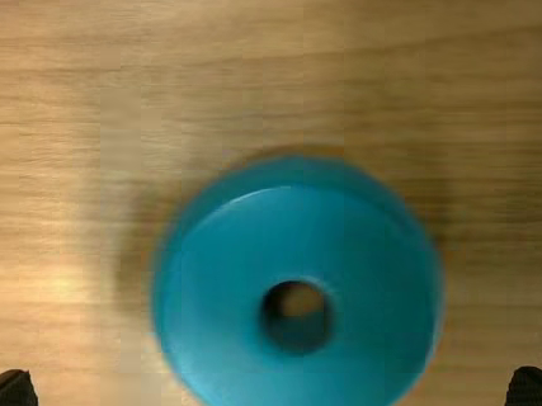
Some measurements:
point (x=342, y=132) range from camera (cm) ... 10.8
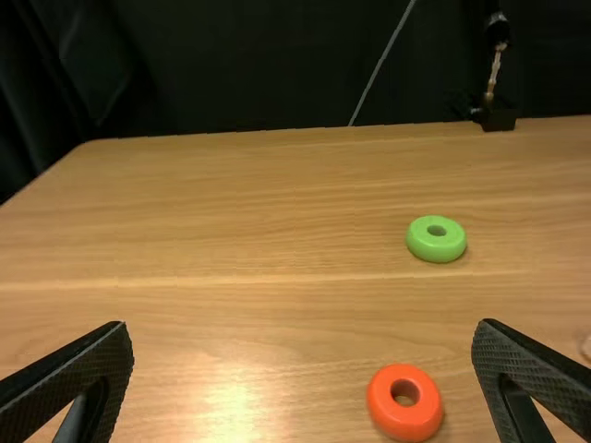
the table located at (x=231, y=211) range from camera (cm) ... 41.3
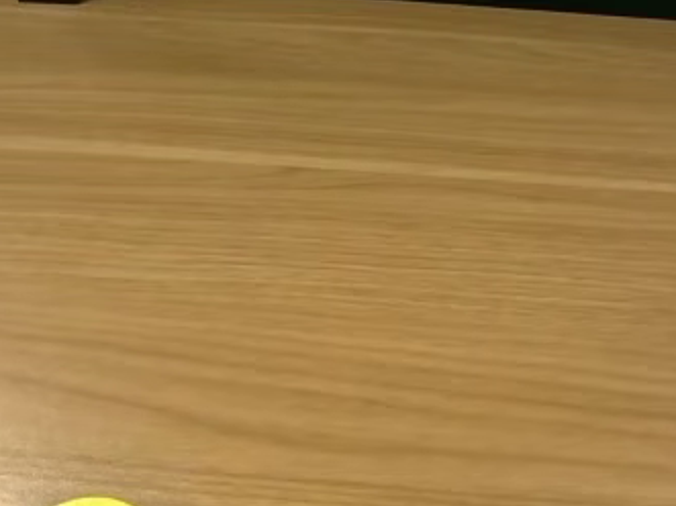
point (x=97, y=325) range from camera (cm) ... 31.2
